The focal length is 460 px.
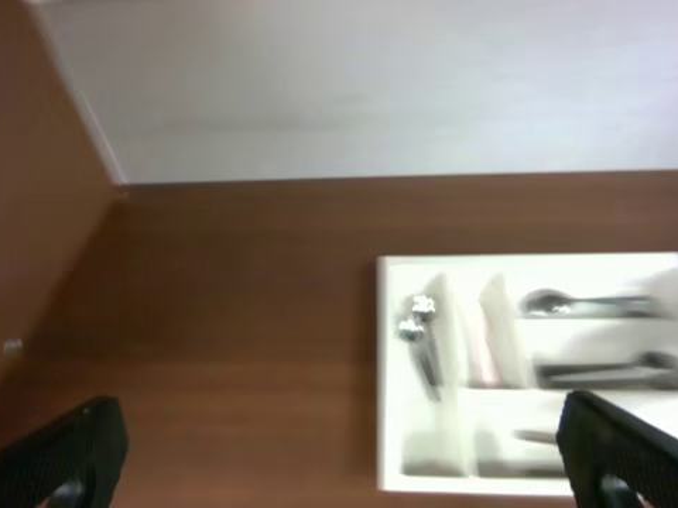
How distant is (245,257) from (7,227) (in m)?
0.353

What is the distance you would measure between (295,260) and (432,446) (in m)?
0.371

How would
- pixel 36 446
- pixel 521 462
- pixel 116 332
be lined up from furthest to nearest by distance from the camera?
pixel 116 332
pixel 521 462
pixel 36 446

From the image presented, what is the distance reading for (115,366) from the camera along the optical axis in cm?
66.6

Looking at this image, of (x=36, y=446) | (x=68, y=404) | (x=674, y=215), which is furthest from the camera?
(x=674, y=215)

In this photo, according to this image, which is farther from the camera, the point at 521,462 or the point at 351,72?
the point at 351,72

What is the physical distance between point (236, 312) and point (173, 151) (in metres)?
0.390

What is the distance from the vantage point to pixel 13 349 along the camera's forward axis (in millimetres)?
692

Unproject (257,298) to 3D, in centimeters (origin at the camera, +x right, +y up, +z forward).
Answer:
(-12.8, -7.0, 72.9)

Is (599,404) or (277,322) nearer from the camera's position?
(599,404)

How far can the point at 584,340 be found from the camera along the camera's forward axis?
604mm

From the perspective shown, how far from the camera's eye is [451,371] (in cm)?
58.8

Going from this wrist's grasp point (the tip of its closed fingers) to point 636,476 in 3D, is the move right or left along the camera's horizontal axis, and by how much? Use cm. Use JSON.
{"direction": "right", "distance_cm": 4.6}

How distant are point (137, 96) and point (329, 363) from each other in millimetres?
595

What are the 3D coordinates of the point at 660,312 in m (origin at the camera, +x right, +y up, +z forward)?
(0.454, -0.083, 0.634)

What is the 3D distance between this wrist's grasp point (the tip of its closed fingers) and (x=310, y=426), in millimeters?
516

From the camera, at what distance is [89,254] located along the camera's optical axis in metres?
0.838

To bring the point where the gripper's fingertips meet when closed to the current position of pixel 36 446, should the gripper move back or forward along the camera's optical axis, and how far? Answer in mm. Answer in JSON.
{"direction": "back", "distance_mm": 24}

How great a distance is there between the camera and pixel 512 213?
2.653 feet

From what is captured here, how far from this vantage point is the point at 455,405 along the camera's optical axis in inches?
21.67

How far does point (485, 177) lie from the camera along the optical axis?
2.903ft

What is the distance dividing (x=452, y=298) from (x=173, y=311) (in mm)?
431

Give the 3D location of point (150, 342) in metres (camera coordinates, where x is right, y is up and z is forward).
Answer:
(-0.282, -0.132, 0.690)

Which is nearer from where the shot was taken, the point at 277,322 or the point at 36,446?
the point at 36,446

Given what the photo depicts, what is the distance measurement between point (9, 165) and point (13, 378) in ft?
1.040

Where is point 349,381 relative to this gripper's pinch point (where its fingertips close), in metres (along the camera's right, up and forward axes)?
(0.014, -0.137, 0.519)

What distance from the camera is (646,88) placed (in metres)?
0.750
